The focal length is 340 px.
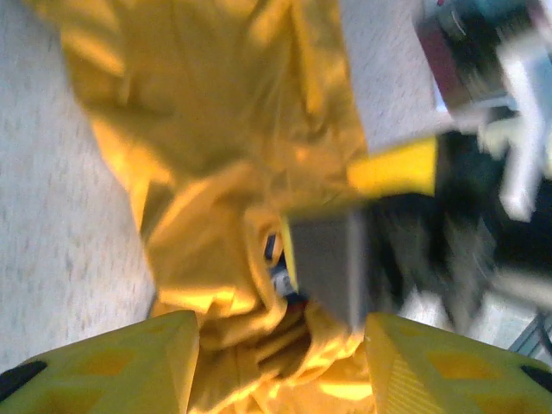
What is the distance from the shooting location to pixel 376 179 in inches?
8.18

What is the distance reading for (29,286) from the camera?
19.2 cm

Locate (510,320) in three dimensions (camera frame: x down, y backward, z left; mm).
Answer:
(186, -542, -382)

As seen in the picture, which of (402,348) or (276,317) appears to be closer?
(402,348)

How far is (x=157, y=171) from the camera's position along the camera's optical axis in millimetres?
197

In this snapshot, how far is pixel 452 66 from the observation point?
0.12m

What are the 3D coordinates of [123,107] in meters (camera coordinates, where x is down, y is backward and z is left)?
(-0.061, -0.204, 0.093)

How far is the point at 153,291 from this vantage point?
0.754 ft

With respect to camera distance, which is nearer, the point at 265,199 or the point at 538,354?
the point at 265,199

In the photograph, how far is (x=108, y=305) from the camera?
0.704 ft

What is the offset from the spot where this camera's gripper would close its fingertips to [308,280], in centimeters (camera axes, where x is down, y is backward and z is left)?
(-0.1, -5.6, -1.3)

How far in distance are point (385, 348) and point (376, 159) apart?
5.92 inches

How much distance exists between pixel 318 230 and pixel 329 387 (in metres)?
0.23

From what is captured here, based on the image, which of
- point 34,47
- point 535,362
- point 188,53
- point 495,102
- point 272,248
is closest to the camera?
point 535,362

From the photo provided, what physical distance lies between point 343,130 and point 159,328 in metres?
0.26

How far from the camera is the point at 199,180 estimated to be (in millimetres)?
206

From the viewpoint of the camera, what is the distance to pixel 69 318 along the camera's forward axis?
20.3cm

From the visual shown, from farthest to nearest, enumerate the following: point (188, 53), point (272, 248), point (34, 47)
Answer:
1. point (272, 248)
2. point (188, 53)
3. point (34, 47)

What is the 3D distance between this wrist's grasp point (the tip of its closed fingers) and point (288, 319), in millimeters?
173

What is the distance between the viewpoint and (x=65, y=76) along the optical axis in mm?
199

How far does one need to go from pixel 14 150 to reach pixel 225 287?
144 millimetres

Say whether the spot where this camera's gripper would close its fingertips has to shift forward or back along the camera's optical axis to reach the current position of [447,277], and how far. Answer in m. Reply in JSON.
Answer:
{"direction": "forward", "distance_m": 0.025}

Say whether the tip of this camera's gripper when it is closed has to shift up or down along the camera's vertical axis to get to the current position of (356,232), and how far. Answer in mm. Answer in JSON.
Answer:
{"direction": "up", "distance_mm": 25}

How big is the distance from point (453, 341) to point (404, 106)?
0.35m

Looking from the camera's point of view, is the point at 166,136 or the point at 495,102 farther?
the point at 166,136

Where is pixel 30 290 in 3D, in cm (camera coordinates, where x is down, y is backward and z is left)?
(4.8, -19.2, 14.2)

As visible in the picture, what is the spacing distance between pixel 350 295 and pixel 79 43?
0.640 feet
